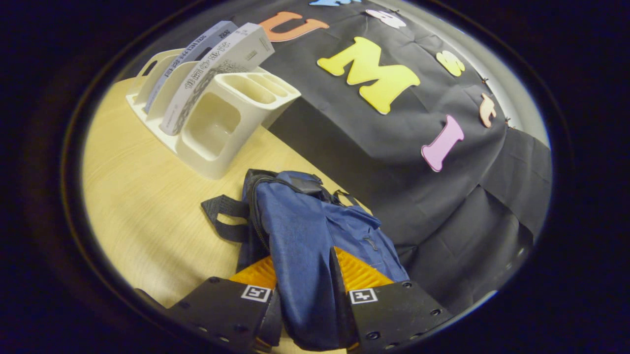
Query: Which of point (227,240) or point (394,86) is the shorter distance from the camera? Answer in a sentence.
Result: Measured from the camera, the closer of point (227,240) and point (394,86) is point (227,240).
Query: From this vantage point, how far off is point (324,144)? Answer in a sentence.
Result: The camera is separated from point (324,144) by 57.4 centimeters.
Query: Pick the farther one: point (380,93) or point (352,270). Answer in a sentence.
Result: Between point (380,93) and point (352,270), the object deeper in the scene is point (380,93).
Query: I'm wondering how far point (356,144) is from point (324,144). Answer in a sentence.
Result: Point (324,144) and point (356,144) are 11.8 centimeters apart.
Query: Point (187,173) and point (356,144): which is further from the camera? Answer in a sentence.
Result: Comparing point (187,173) with point (356,144), the object at greater depth is point (356,144).
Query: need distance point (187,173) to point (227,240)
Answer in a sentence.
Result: distance from point (187,173) to point (227,240) is roughly 12.1 centimeters
